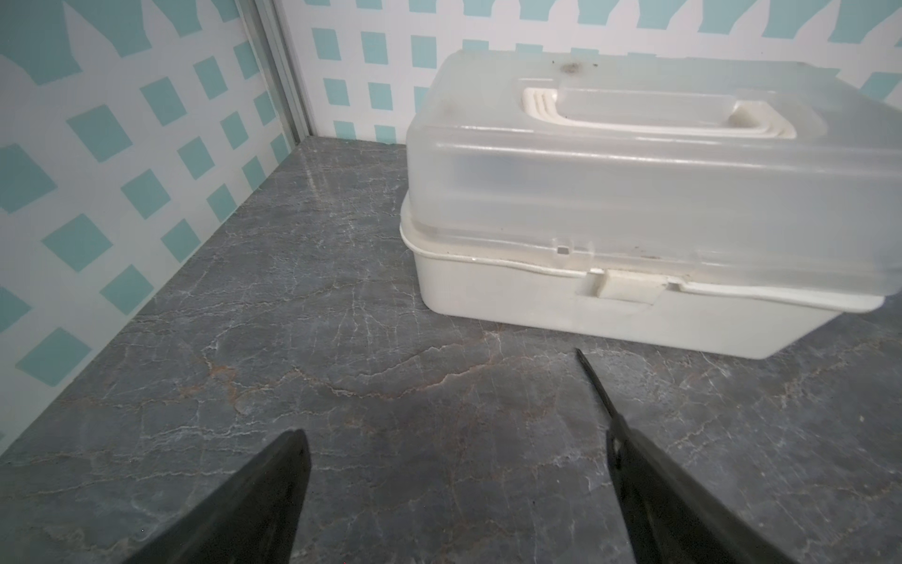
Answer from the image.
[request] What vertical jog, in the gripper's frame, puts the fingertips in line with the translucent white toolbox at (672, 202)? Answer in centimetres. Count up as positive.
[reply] 5.0
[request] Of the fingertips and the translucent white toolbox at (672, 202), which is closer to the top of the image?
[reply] the translucent white toolbox at (672, 202)
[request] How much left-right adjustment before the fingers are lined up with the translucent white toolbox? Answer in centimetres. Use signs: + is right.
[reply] 10.1
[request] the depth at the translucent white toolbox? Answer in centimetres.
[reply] 14.6
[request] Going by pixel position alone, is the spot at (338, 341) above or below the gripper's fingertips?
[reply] above
